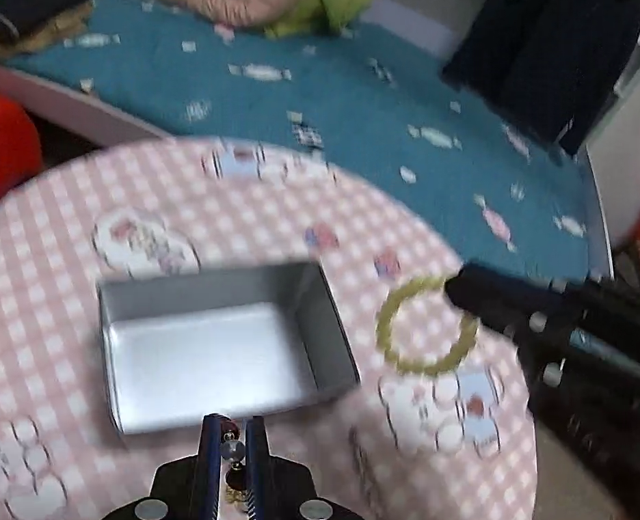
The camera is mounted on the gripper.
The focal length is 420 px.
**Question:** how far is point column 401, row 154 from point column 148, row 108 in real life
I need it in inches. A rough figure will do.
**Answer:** 23

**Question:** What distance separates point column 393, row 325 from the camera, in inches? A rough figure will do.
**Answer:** 14

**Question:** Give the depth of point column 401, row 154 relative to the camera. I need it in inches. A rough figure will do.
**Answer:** 39

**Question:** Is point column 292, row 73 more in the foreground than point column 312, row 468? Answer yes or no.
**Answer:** No

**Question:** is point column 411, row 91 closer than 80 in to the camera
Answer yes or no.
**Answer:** Yes

